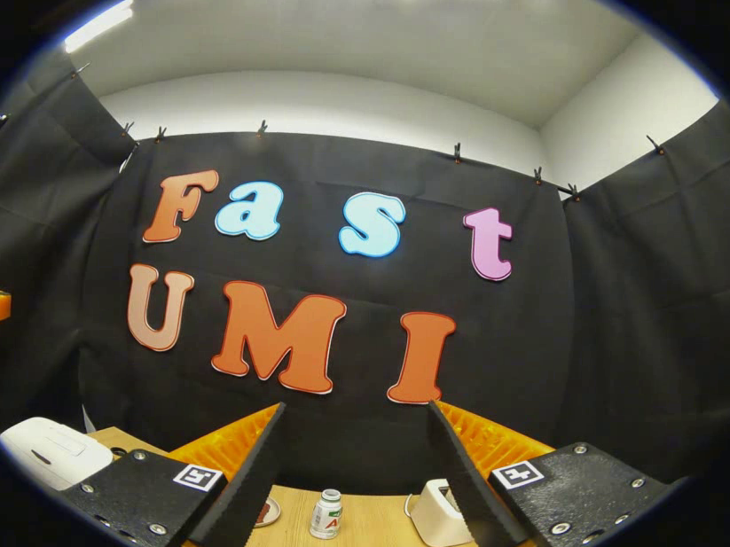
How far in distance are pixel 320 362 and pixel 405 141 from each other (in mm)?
1806

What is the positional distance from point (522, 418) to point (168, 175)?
64.27 inches

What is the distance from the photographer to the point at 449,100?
2102mm

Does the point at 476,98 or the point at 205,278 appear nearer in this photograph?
the point at 205,278

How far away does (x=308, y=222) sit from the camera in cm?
86.0

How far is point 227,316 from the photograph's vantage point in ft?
2.493

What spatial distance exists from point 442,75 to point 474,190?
2.020 meters

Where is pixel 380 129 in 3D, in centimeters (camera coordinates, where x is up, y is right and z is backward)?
(120.0, 12.4, -184.2)

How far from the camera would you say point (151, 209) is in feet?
2.696

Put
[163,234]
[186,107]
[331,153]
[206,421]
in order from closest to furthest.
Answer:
[206,421] < [163,234] < [331,153] < [186,107]

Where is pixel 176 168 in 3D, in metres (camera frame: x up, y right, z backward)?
(0.478, -0.745, -0.870)

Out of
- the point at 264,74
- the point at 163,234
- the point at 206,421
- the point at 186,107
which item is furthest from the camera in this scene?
the point at 264,74

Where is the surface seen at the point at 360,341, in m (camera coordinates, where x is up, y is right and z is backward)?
(-0.217, -0.012, -0.774)

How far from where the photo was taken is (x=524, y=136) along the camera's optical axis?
2.077 meters

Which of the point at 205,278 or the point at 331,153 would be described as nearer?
the point at 205,278

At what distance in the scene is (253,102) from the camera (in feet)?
5.731

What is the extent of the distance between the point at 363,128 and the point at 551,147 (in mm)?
1815

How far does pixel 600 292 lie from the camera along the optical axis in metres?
0.724

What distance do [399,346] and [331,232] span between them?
17.11 inches

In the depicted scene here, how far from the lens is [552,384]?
744mm

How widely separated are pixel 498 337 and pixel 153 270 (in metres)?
1.166

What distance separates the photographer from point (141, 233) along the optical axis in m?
0.799

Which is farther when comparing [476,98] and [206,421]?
[476,98]
